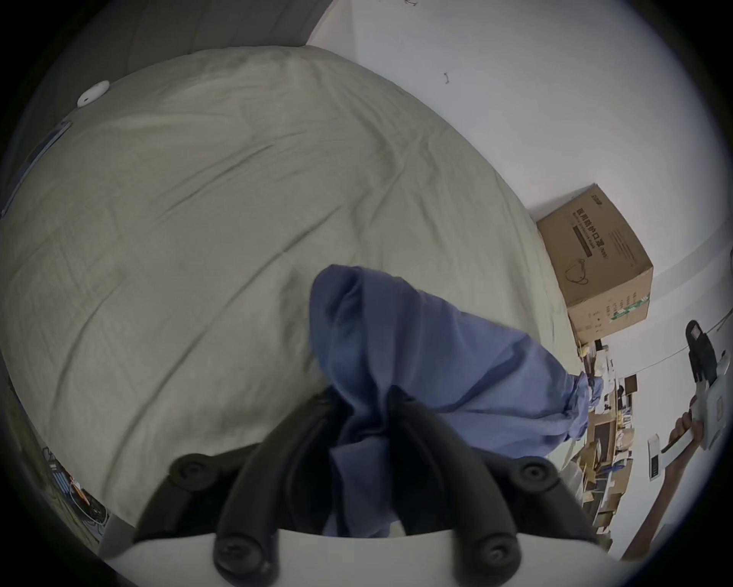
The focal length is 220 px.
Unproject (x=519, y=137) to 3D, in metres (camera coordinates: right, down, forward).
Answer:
(0.711, -0.733, 0.664)

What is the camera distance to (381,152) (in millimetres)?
228

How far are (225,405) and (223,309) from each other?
0.045m

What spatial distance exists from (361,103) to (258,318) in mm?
395

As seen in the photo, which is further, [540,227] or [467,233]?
[540,227]

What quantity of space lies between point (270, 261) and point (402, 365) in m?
0.094

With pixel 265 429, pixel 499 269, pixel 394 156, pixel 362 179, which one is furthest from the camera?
pixel 499 269

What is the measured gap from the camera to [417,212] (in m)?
0.212

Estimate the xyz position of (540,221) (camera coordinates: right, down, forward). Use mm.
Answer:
(1036, -437, 983)

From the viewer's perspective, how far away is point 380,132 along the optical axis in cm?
25.7

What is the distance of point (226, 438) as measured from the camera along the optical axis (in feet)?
0.224

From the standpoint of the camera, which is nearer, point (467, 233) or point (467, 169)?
point (467, 233)

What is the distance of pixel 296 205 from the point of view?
135mm

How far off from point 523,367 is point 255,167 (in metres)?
0.304

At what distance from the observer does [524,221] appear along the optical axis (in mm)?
644

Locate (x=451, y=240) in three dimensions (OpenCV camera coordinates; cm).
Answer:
(9.5, -6.0, 22.8)

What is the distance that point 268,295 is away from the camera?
0.104m

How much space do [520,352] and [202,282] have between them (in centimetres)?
27.8

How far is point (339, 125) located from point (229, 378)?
276 mm

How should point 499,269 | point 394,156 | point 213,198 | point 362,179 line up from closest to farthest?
1. point 213,198
2. point 362,179
3. point 394,156
4. point 499,269

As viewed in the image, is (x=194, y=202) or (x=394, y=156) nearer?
(x=194, y=202)

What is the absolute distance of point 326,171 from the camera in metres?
0.164

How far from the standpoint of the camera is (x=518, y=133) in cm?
65.5
